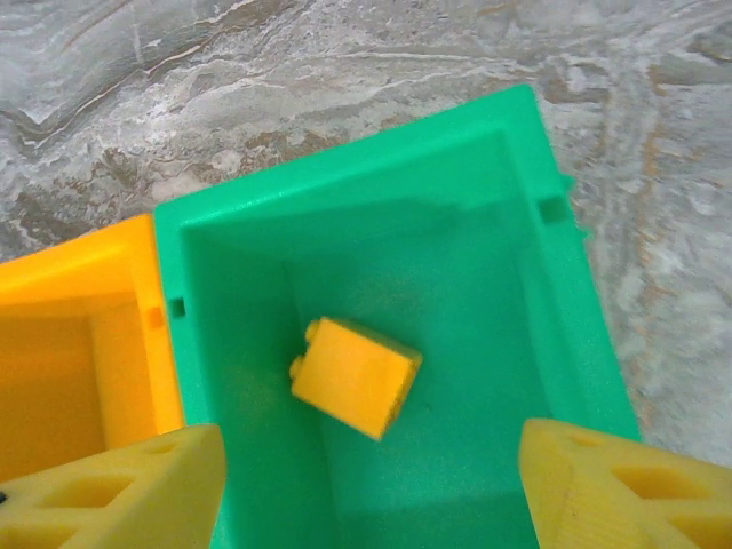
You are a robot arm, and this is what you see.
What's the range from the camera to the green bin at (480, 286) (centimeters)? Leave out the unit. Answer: 18.9
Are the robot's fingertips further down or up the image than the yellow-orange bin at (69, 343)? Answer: down
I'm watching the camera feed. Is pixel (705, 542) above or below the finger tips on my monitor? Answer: below
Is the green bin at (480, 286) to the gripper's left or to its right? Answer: right
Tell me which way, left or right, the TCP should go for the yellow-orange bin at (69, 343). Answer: left
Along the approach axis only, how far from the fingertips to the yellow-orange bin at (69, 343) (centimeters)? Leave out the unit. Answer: 12.3
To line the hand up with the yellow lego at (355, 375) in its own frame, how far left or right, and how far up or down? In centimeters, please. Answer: left 0.5, then down 3.3
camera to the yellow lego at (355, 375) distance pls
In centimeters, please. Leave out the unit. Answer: 16.7
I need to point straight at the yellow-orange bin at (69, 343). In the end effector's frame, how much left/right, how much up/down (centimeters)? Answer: left 15.4, then down 5.7
